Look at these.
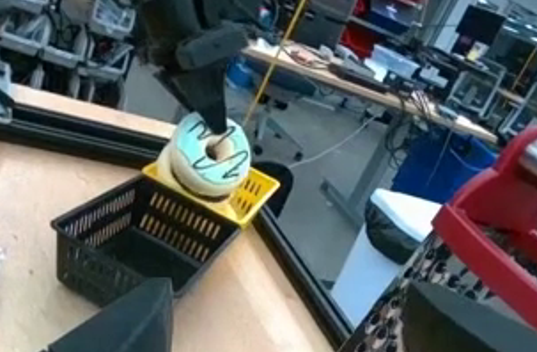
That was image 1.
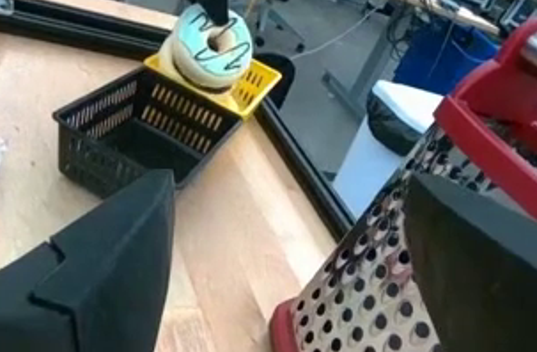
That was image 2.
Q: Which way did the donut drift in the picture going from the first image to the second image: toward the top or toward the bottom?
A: toward the top
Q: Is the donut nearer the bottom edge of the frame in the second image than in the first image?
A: no
